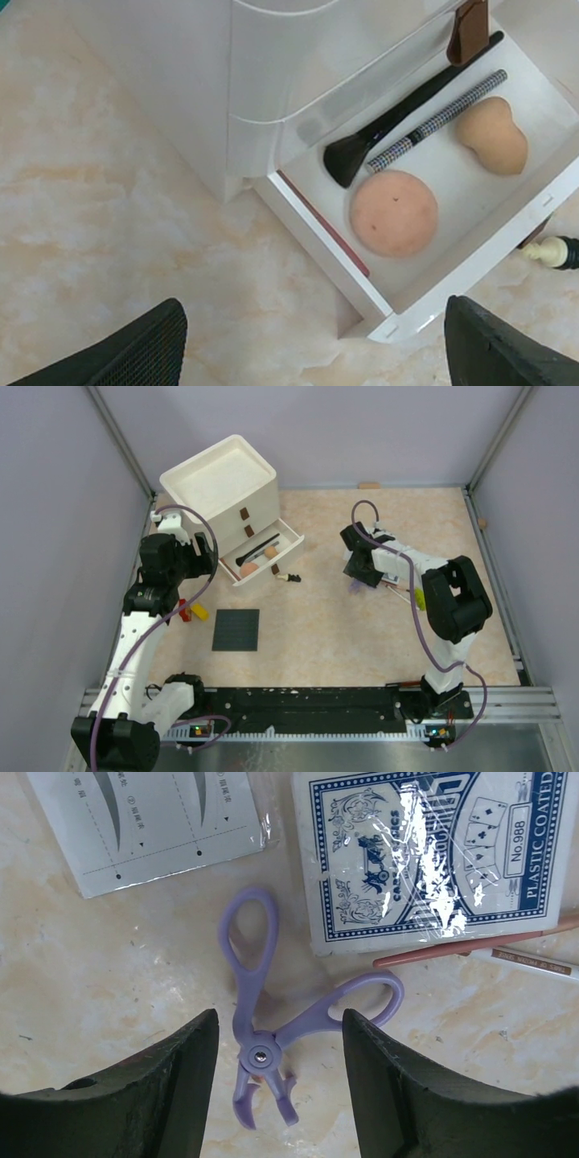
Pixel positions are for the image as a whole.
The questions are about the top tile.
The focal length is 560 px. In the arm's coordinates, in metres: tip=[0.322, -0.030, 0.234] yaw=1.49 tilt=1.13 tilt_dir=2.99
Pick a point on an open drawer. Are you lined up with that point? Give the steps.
Open drawer: pixel (480, 258)
Going straight down, the gripper lands at: (262, 351)
Error right in the image: about 0.115 m
Error up in the image: about 0.048 m
Image right, in the arm's axes = (cos(yaw), sin(yaw)) = (cos(1.49), sin(1.49)) = (0.081, 0.997)
Image up, in the arm's axes = (-sin(yaw), cos(yaw)) = (-0.997, 0.081)
Move = error right * image right + error up * image up = 0.115 * (0.081, 0.997) + 0.048 * (-0.997, 0.081) = (-0.039, 0.119) m
Goal = tip + move = (0.322, -0.030) + (-0.039, 0.119) = (0.283, 0.089) m
Length of the move = sqrt((-0.039)^2 + 0.119^2) = 0.125 m
Lined up (within 0.02 m)? 0.125 >= 0.02, so no
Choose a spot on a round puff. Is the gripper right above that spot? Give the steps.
Round puff: pixel (393, 212)
Going straight down, the gripper lands at: (262, 351)
Error right in the image: about 0.080 m
Error up in the image: about 0.089 m
Image right, in the arm's axes = (cos(yaw), sin(yaw)) = (cos(1.49), sin(1.49)) = (0.081, 0.997)
Image up, in the arm's axes = (-sin(yaw), cos(yaw)) = (-0.997, 0.081)
Move = error right * image right + error up * image up = 0.080 * (0.081, 0.997) + 0.089 * (-0.997, 0.081) = (-0.082, 0.087) m
Goal = tip + move = (0.322, -0.030) + (-0.082, 0.087) = (0.240, 0.057) m
Length of the move = sqrt((-0.082)^2 + 0.087^2) = 0.120 m
Lined up (within 0.02 m)? 0.120 >= 0.02, so no
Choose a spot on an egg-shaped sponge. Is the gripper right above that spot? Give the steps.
Egg-shaped sponge: pixel (493, 136)
Going straight down, the gripper lands at: (262, 351)
Error right in the image: about 0.145 m
Error up in the image: about 0.139 m
Image right, in the arm's axes = (cos(yaw), sin(yaw)) = (cos(1.49), sin(1.49)) = (0.081, 0.997)
Image up, in the arm's axes = (-sin(yaw), cos(yaw)) = (-0.997, 0.081)
Move = error right * image right + error up * image up = 0.145 * (0.081, 0.997) + 0.139 * (-0.997, 0.081) = (-0.127, 0.156) m
Goal = tip + move = (0.322, -0.030) + (-0.127, 0.156) = (0.195, 0.126) m
Length of the move = sqrt((-0.127)^2 + 0.156^2) = 0.201 m
Lined up (within 0.02 m)? 0.201 >= 0.02, so no
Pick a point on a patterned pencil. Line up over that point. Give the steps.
Patterned pencil: pixel (438, 122)
Going straight down, the gripper lands at: (262, 351)
Error right in the image: about 0.118 m
Error up in the image: about 0.159 m
Image right, in the arm's axes = (cos(yaw), sin(yaw)) = (cos(1.49), sin(1.49)) = (0.081, 0.997)
Image up, in the arm's axes = (-sin(yaw), cos(yaw)) = (-0.997, 0.081)
Move = error right * image right + error up * image up = 0.118 * (0.081, 0.997) + 0.159 * (-0.997, 0.081) = (-0.149, 0.131) m
Goal = tip + move = (0.322, -0.030) + (-0.149, 0.131) = (0.173, 0.101) m
Length of the move = sqrt((-0.149)^2 + 0.131^2) = 0.198 m
Lined up before moving (within 0.02 m)? 0.198 >= 0.02, so no
